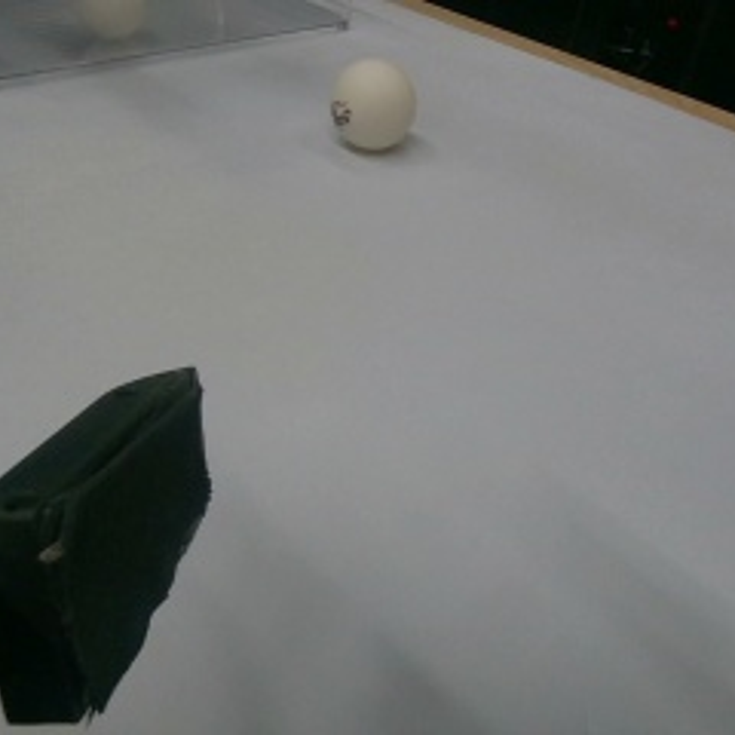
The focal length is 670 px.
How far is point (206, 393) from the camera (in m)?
0.188
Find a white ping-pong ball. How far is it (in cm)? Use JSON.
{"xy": [375, 102], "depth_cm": 29.6}
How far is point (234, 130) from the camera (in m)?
0.321
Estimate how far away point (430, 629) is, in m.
0.145
